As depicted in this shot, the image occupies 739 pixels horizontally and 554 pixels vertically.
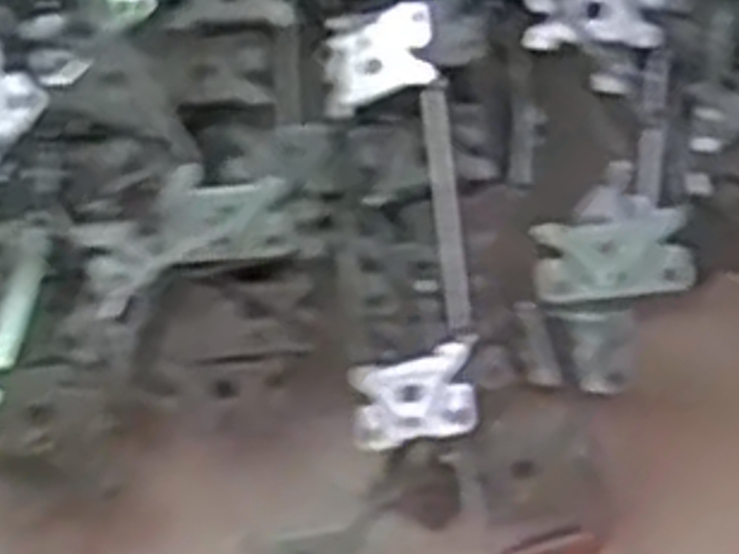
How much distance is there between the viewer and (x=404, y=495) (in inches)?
14.42

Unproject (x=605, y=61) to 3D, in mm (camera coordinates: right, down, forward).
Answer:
(59, -54, 371)

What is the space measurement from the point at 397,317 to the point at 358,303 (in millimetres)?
10

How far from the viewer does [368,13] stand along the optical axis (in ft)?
1.26

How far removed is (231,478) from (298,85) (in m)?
0.10

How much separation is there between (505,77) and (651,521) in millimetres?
120

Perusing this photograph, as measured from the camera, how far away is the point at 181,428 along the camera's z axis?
1.191 feet

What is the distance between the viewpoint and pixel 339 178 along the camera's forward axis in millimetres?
377

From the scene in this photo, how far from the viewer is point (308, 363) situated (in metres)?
0.37

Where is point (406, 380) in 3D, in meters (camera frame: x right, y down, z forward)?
(0.009, 0.025, 0.348)

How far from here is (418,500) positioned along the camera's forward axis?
365 mm

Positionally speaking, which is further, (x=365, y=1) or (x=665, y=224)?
(x=365, y=1)

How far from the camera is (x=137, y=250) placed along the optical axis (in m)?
0.34

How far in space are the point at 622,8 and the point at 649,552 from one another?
13.5 cm

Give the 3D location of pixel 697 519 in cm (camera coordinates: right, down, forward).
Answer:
(8.1, 6.0, 36.5)

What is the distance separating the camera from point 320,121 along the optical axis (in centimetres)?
37.7

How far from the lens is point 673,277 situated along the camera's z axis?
348mm

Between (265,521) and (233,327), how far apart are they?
0.05 m
